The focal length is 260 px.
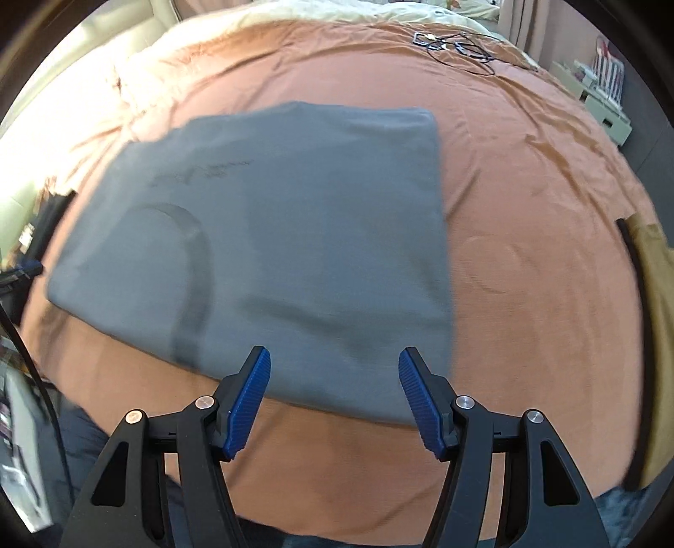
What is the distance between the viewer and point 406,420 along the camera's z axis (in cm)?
18.0

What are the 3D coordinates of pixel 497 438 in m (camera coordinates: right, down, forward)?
(0.053, 0.050, 0.065)

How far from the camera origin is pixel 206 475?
0.05 meters

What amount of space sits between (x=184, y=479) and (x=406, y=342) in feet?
0.58

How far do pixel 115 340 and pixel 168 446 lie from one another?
0.848ft

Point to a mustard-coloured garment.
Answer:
[658, 295]

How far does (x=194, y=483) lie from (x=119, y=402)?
0.27 m

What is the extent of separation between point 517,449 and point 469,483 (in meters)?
0.03

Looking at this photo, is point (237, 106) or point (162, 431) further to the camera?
point (237, 106)

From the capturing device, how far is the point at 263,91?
35.5cm

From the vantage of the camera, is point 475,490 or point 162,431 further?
point 162,431

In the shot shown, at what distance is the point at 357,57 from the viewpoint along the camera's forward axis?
0.37 meters

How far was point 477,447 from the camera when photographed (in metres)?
0.06

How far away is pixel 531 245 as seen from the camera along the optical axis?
0.706ft

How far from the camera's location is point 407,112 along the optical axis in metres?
0.29

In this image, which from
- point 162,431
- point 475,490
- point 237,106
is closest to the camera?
point 475,490

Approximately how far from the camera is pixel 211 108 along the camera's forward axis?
0.36 meters

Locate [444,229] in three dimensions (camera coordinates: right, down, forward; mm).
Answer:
(99, -53, 229)
